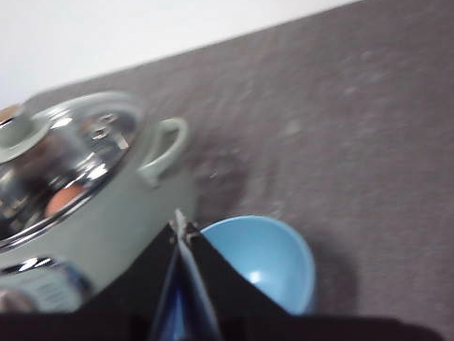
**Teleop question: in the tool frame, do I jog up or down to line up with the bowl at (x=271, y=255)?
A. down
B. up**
A

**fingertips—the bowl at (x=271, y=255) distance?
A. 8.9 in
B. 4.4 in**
A

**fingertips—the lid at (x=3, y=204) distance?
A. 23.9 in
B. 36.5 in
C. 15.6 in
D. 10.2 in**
C

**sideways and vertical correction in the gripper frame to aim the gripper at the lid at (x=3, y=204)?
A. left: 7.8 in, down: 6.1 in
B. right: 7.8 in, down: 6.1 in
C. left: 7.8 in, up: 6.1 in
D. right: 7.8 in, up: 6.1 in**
A

